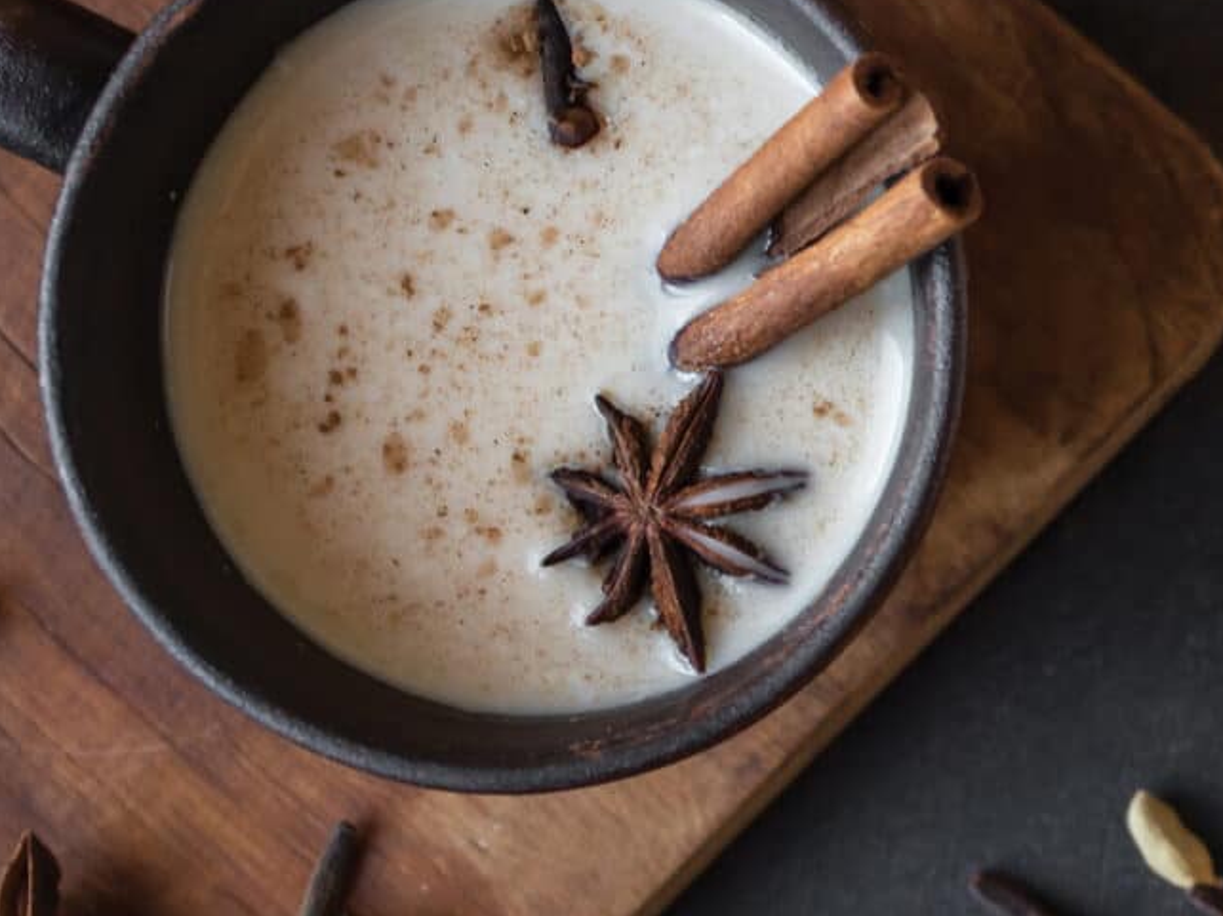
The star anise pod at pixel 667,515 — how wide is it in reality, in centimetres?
It's about 3.0 cm across.
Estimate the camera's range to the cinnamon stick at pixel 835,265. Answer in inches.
The depth is 10.7 in.
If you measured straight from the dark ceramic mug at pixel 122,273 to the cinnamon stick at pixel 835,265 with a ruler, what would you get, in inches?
About 3.0 in apart.
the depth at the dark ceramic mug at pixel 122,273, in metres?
Somewhere near 0.289 m.
